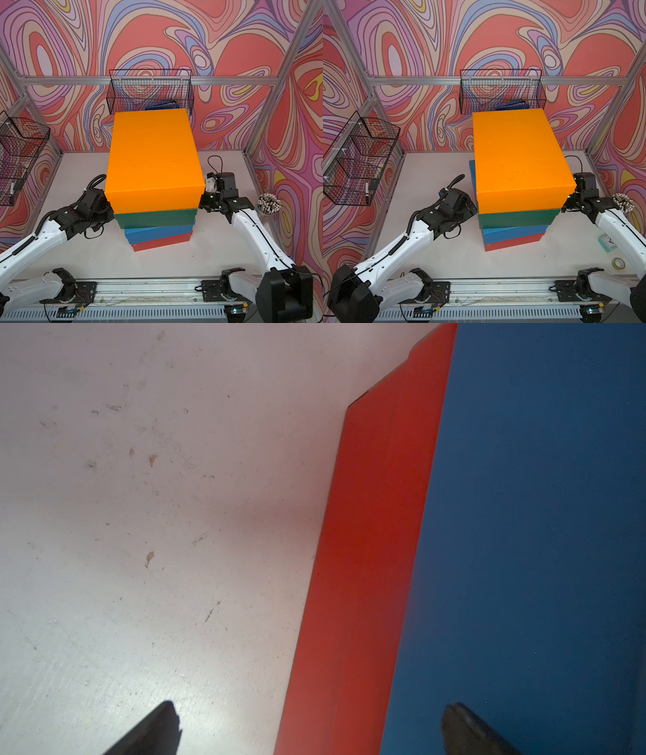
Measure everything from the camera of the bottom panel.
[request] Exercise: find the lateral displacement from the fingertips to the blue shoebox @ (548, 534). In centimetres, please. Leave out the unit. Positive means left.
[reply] -8.2
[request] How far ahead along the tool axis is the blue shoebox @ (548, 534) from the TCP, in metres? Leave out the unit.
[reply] 0.024
